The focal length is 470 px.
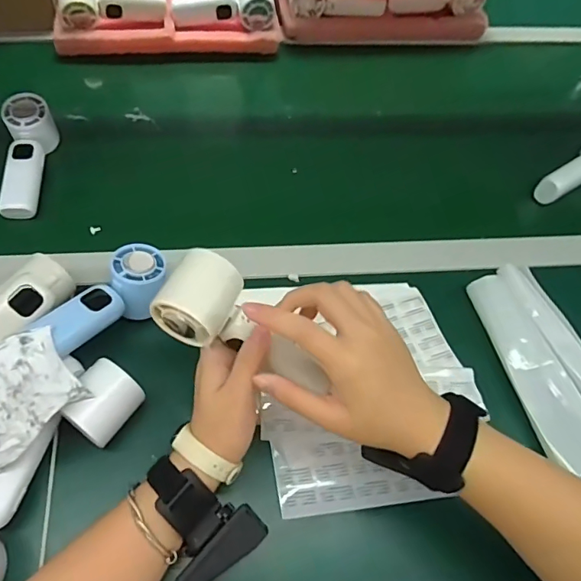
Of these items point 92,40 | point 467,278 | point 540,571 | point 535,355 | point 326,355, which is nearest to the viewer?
point 326,355

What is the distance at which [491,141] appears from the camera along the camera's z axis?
2.224 feet

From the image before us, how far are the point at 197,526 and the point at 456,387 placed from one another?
26.1cm

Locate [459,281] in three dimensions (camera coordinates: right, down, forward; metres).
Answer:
(0.181, -0.011, 0.541)

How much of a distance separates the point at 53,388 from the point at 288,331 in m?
0.20

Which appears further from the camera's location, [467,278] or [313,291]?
[467,278]

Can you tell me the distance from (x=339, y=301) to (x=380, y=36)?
60.8 cm

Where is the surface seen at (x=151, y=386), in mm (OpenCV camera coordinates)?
(-129, 88, 422)

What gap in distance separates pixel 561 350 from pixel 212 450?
36.0 cm

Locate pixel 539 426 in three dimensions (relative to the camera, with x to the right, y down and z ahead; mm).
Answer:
(223, 123, 464)

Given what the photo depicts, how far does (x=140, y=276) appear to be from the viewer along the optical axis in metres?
0.43

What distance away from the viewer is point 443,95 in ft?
2.86

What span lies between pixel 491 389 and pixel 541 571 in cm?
16.2

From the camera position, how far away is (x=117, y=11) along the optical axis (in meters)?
0.65

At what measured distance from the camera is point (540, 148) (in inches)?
26.34

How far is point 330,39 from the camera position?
0.75m

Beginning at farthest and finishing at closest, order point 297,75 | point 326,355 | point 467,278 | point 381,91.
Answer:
point 381,91 > point 297,75 > point 467,278 > point 326,355

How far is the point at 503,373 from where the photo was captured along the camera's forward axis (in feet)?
1.62

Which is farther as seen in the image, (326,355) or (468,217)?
(468,217)

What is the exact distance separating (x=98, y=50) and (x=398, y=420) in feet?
2.10

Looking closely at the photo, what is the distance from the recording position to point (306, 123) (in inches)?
26.92

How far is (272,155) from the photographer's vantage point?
27.28 inches

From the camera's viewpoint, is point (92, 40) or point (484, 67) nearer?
point (92, 40)
